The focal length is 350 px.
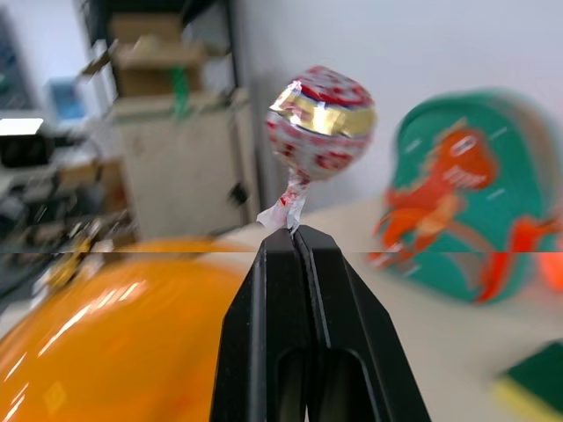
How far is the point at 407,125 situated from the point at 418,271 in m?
0.227

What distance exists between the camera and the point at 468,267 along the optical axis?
0.467 m

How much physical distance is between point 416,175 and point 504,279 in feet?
0.614

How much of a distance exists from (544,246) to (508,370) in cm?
17.2

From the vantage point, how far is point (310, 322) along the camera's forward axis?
0.062 m

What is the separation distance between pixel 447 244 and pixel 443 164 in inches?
4.55

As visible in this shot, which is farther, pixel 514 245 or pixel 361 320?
pixel 514 245

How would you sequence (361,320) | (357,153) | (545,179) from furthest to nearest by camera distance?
1. (545,179)
2. (357,153)
3. (361,320)

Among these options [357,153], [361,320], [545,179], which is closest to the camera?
[361,320]

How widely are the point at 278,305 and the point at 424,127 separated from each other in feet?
1.728

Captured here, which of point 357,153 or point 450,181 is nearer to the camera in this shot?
point 357,153

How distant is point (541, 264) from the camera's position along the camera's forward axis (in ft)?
1.421

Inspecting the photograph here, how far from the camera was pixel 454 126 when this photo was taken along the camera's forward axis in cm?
48.5

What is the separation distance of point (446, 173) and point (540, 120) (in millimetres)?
125

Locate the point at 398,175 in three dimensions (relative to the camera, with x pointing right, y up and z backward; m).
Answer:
(0.196, 0.052, -0.561)

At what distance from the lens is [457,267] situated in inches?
18.78

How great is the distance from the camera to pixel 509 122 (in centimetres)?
42.8

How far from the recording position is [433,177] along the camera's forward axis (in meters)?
0.512

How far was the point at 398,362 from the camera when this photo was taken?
0.191 ft

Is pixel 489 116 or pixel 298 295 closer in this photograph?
pixel 298 295

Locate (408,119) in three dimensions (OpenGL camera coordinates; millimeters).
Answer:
(206, 138, -541)

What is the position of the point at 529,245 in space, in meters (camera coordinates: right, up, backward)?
(0.311, -0.048, -0.421)

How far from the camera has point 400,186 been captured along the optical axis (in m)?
0.555
